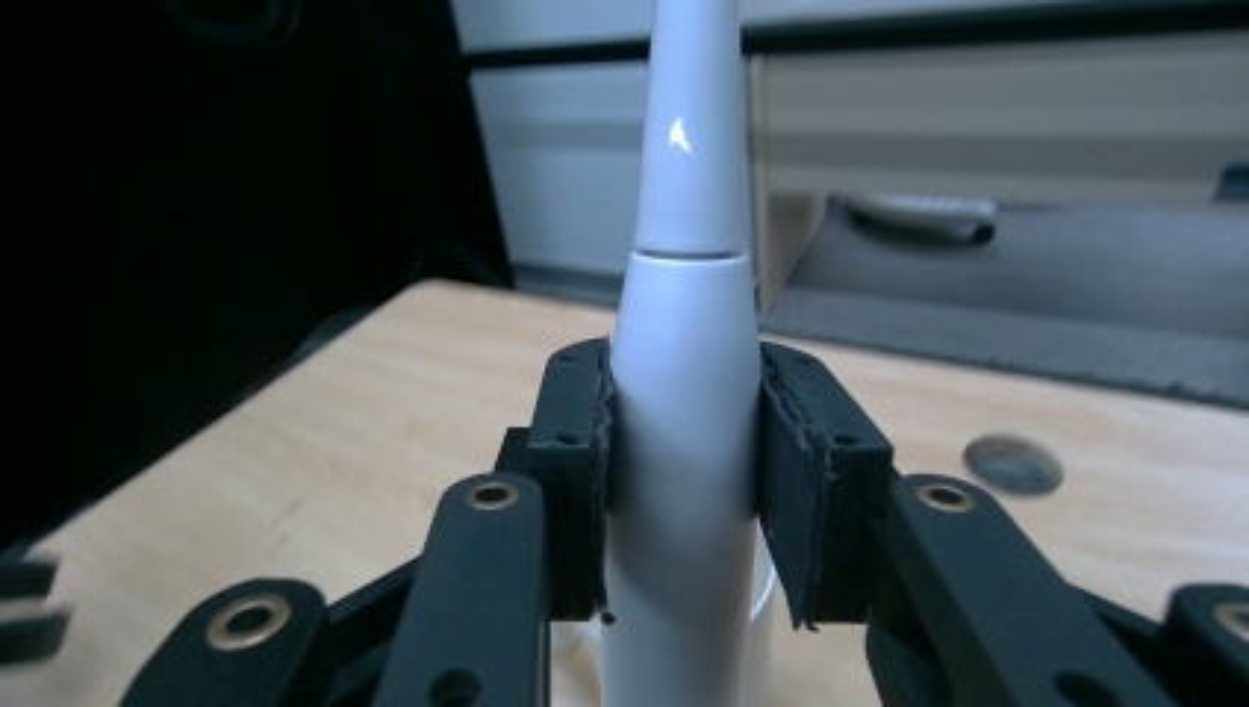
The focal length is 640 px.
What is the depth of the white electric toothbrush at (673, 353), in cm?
9.1
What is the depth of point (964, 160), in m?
1.210
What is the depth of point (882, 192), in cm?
132.2
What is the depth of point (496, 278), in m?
1.608
